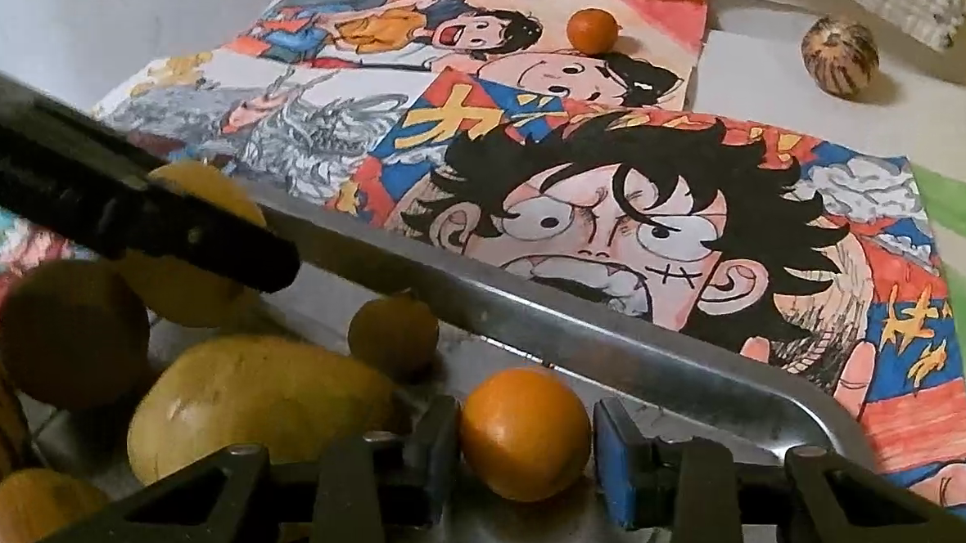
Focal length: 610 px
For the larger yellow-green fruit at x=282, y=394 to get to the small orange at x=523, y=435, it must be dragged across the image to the right.
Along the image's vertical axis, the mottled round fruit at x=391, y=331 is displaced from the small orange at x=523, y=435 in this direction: up.
